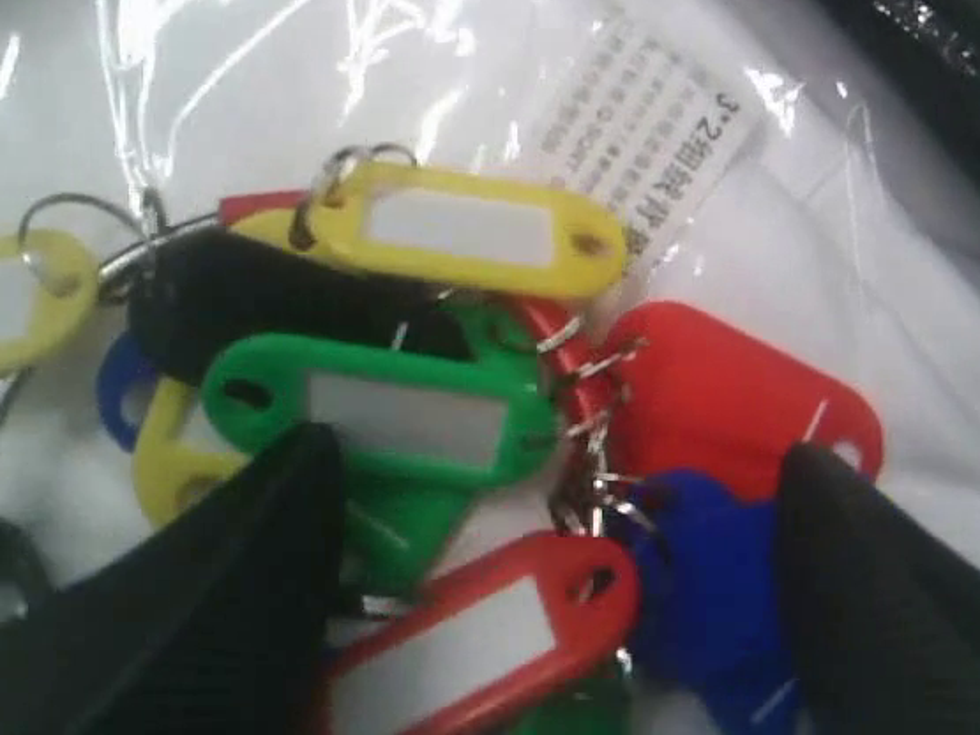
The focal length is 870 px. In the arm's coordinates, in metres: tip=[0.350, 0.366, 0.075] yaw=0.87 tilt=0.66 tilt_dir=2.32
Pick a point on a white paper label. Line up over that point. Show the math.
White paper label: at (504, 633)
Going straight down, the gripper lands at: (559, 501)
Error right in the image ≈ -0.007 m
Error up in the image ≈ -0.015 m
Image right, in the arm's axes = (cos(yaw), sin(yaw)) = (cos(0.87), sin(0.87)) = (0.645, 0.764)
Image up, in the arm's axes = (-sin(yaw), cos(yaw)) = (-0.764, 0.645)
Move = error right × image right + error up × image up = -0.007 × (0.645, 0.764) + (-0.015) × (-0.764, 0.645) = (0.007, -0.015) m
Goal = tip + move = (0.350, 0.366) + (0.007, -0.015) = (0.357, 0.351) m
Distance to move = √(0.007² + (-0.015)²) = 0.017 m
Lined up before the move (within 0.02 m)? 0.017 < 0.02, so yes
